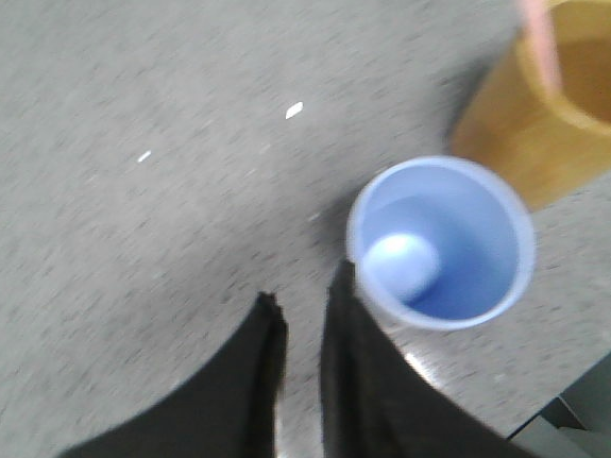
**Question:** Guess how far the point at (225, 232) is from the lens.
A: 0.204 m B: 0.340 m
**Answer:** B

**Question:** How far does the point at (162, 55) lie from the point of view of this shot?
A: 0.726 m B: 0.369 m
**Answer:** B

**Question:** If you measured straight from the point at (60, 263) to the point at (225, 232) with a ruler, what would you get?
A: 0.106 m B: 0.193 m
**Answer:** A

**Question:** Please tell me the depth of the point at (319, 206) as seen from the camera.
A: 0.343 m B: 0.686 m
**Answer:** A

